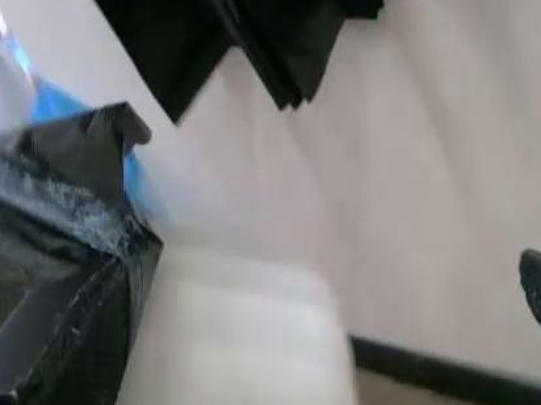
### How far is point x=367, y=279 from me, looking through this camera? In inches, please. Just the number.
20.1

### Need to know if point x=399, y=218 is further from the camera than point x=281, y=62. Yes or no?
Yes

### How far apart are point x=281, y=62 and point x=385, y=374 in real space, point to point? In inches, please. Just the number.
18.0

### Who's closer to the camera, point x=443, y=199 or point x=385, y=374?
point x=443, y=199

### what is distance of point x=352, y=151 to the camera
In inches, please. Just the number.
16.2

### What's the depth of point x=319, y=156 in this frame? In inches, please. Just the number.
17.5

